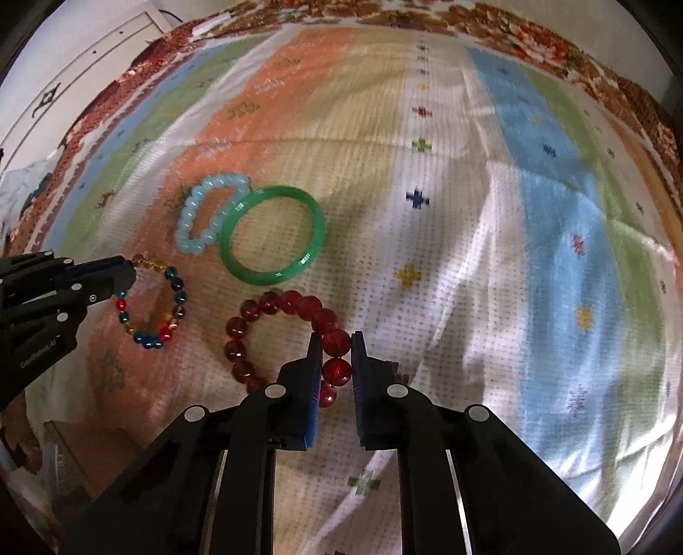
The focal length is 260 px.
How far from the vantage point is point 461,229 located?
15.2 centimetres

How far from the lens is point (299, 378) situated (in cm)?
8.2

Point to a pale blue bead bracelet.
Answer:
(192, 213)

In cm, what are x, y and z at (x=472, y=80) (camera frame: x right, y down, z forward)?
(17.0, -25.7, 23.4)

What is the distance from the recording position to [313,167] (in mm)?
182

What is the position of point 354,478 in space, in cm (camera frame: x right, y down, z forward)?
(0.7, 9.9, 10.3)

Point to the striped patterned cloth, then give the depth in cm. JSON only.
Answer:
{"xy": [512, 255], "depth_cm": 14.3}

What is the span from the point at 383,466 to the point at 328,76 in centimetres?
36.3

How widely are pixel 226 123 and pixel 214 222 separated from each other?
13.8 cm

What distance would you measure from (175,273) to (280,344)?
3.69 inches

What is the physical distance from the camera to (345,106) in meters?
0.211

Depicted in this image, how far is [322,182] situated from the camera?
176 millimetres

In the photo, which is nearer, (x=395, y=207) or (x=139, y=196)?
(x=395, y=207)

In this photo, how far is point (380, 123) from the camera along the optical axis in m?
0.197

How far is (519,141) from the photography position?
18.4 centimetres

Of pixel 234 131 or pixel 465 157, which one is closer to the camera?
pixel 465 157

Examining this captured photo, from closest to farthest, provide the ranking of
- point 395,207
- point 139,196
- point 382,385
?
point 382,385
point 395,207
point 139,196

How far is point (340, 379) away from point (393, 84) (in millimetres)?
290

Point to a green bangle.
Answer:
[316,238]

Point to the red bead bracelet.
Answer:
(278, 308)

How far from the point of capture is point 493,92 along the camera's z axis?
224 mm
